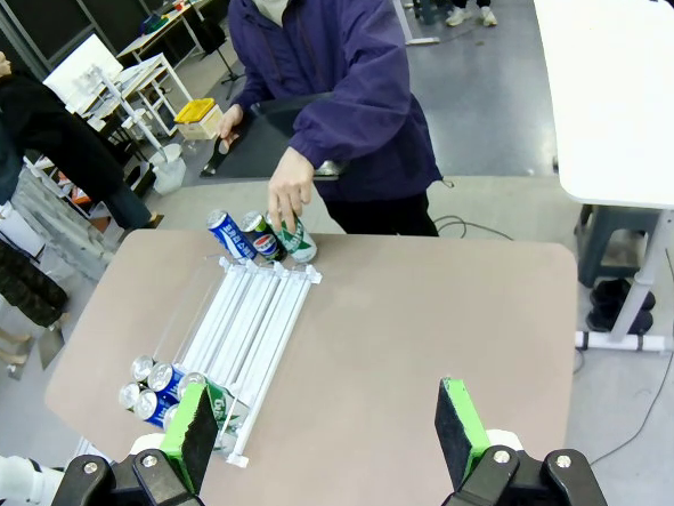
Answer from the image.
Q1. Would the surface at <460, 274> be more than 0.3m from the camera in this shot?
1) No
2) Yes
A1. 2

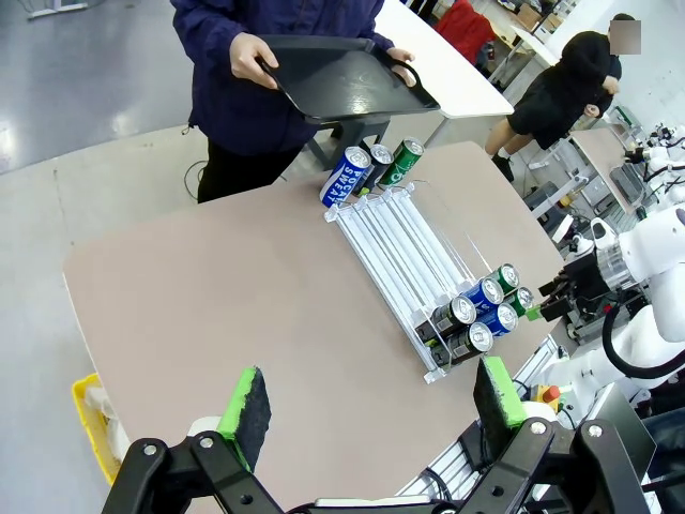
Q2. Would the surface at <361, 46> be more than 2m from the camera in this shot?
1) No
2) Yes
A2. 1

